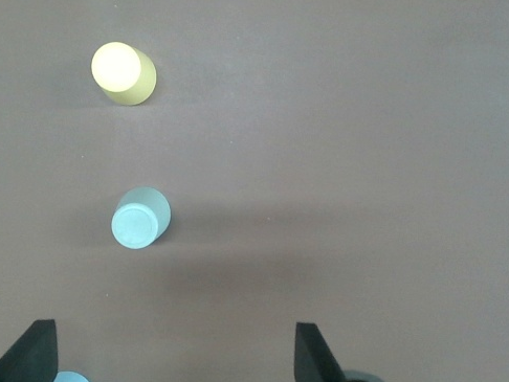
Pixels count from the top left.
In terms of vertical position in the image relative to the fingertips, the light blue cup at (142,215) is further up.
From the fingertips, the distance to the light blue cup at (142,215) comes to 33 centimeters.
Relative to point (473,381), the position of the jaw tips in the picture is higher.
